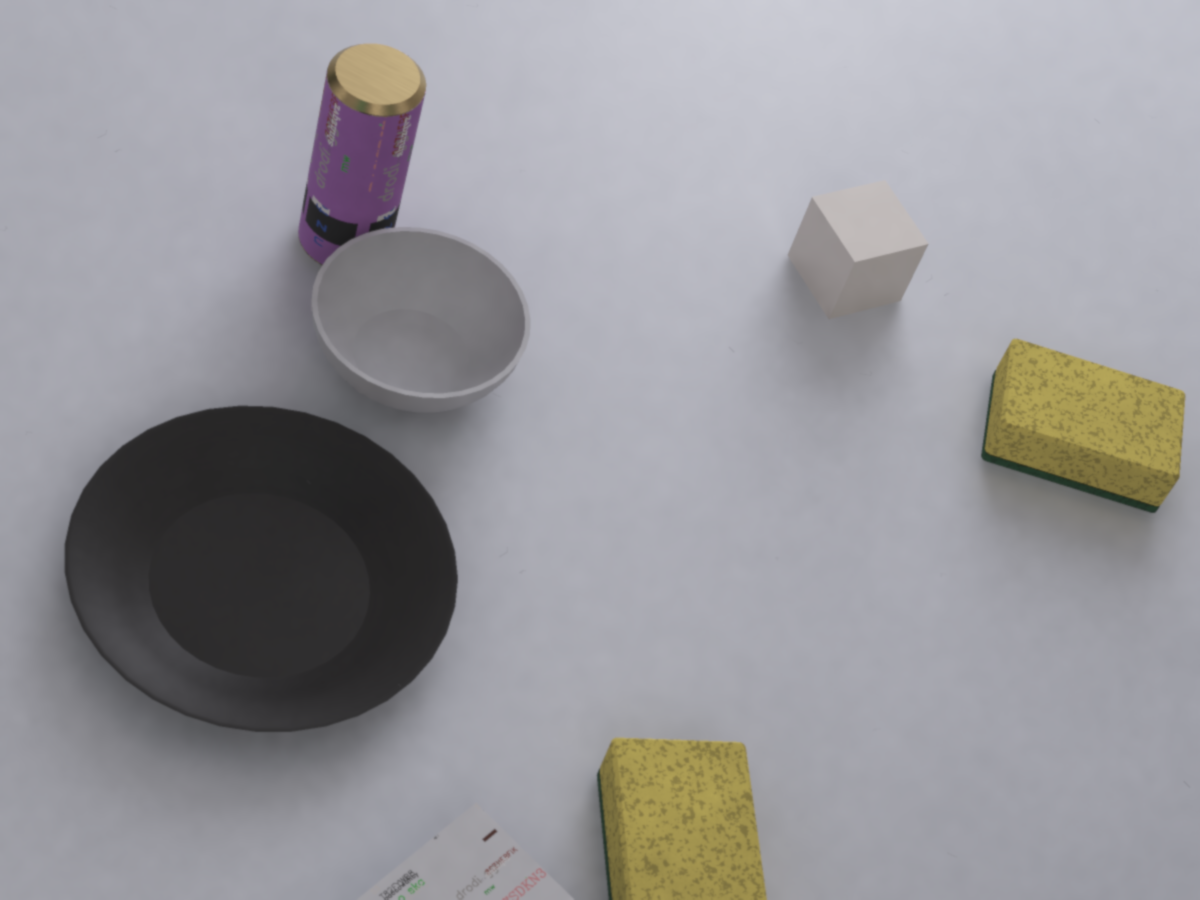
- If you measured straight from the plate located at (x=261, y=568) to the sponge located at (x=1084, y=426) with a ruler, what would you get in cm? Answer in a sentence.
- The segment joining the plate located at (x=261, y=568) and the sponge located at (x=1084, y=426) has a length of 47 centimeters.
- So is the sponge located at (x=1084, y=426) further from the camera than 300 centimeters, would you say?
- nope
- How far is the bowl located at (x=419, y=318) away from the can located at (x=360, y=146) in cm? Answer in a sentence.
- The segment joining the bowl located at (x=419, y=318) and the can located at (x=360, y=146) has a length of 12 centimeters.
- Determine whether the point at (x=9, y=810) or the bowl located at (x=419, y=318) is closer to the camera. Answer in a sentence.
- Between the bowl located at (x=419, y=318) and the point at (x=9, y=810), the nearer to the camera turns out to be the point at (x=9, y=810).
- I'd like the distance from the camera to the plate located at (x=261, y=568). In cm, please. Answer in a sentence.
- The scene depth at the plate located at (x=261, y=568) is 123 centimeters.
